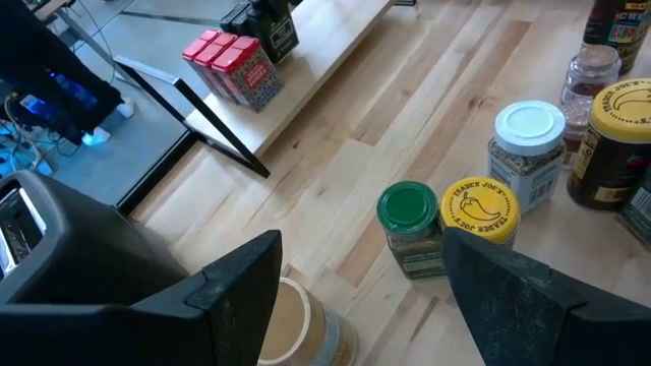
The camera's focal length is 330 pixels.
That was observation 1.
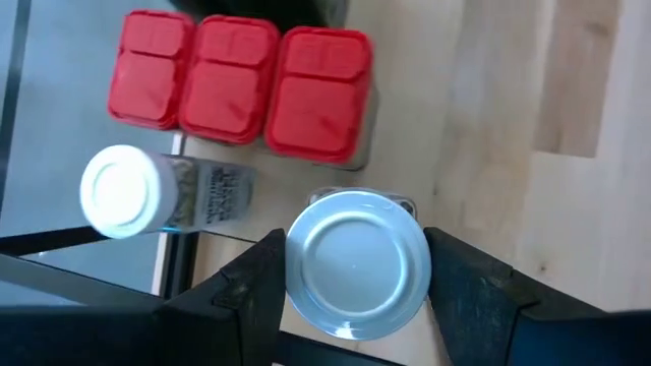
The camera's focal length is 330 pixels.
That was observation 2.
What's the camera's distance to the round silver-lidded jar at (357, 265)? 3.6 inches
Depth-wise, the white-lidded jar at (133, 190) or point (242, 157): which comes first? the white-lidded jar at (133, 190)
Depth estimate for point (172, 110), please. 7.0 inches
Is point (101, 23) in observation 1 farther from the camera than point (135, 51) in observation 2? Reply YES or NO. YES
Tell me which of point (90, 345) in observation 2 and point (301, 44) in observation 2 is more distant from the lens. point (301, 44) in observation 2
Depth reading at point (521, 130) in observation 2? 10.0 inches
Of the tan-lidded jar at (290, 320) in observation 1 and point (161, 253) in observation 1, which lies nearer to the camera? the tan-lidded jar at (290, 320) in observation 1
